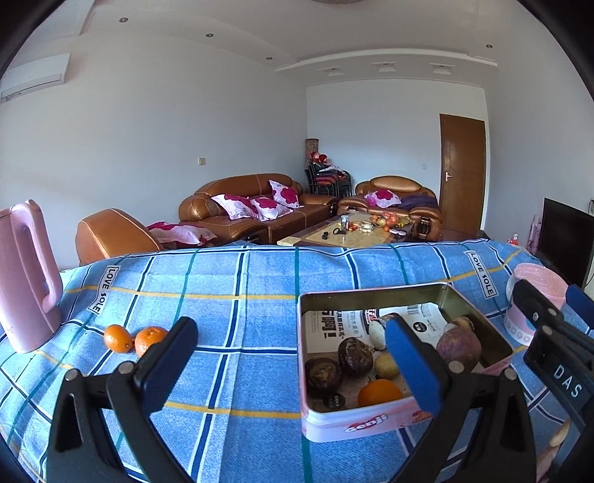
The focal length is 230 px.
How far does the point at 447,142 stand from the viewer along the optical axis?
2.877m

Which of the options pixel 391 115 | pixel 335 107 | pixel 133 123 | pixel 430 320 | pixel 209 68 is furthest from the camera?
pixel 335 107

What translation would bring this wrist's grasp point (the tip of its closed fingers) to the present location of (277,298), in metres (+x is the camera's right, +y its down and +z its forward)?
(-0.016, 0.022, 0.153)

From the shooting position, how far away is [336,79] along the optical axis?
10.993 feet

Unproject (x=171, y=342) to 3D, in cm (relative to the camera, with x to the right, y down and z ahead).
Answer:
(-5.0, 3.7, 8.1)

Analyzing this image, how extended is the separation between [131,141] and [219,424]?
2454 millimetres

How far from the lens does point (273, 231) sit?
7.161ft

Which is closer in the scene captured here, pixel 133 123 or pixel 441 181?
pixel 133 123

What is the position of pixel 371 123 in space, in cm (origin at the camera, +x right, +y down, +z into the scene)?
(149.0, -239.5, 346.9)

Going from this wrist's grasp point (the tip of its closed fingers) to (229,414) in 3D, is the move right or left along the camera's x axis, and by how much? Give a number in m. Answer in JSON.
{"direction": "left", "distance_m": 0.050}

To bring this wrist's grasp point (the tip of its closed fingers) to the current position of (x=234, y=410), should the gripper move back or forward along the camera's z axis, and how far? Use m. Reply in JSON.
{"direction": "forward", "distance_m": 0.023}

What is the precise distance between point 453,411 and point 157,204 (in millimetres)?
2543

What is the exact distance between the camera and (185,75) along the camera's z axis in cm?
184.5

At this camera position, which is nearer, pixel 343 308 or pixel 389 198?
pixel 343 308

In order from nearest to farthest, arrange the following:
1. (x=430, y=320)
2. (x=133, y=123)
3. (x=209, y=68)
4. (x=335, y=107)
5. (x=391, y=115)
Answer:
(x=430, y=320) < (x=133, y=123) < (x=209, y=68) < (x=391, y=115) < (x=335, y=107)

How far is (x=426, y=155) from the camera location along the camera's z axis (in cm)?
316.2

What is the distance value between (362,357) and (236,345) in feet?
0.440

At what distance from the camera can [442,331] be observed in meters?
0.223

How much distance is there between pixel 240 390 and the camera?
0.176 meters

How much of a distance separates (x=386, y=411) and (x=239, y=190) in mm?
2767

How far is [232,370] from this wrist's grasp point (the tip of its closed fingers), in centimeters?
11.8

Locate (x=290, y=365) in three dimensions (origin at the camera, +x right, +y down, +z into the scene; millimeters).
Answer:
(0, 111, 208)

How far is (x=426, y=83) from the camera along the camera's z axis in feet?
8.630

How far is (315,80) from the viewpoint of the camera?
346.9 cm

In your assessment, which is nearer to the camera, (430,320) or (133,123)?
(430,320)

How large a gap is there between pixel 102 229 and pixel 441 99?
477.1 cm

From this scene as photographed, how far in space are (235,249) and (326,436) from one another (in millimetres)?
275
